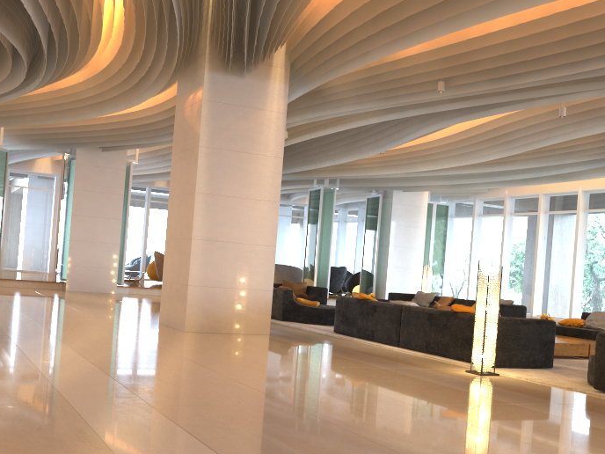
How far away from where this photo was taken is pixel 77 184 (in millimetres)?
19144

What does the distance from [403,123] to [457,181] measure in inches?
257

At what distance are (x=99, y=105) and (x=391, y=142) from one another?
223 inches

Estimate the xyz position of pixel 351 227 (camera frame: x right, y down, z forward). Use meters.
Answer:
(1.91, 0.03, 30.63)

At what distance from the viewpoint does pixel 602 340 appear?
24.0ft

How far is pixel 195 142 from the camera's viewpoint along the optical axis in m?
10.6

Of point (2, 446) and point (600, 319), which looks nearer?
point (2, 446)

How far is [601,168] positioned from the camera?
17.1 m

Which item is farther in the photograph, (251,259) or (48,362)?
(251,259)

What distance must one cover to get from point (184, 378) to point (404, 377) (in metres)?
2.29

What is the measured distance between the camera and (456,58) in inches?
404

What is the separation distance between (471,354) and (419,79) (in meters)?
4.36

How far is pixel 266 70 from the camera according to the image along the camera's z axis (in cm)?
1096

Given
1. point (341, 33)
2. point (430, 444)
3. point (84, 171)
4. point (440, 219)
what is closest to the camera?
point (430, 444)

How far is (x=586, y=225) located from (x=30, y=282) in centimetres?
1394

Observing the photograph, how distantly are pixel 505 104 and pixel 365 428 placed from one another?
7.97m

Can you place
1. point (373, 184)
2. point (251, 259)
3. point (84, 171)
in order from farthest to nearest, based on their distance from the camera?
1. point (373, 184)
2. point (84, 171)
3. point (251, 259)

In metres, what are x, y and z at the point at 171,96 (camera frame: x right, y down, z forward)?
(-2.39, -2.38, 14.37)

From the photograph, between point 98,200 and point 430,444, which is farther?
point 98,200

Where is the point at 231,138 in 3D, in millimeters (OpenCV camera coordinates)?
(-969, -1203, 10709)

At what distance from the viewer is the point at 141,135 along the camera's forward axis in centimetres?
1723

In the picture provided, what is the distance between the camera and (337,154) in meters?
18.2

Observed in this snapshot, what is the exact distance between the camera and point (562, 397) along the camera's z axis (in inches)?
271
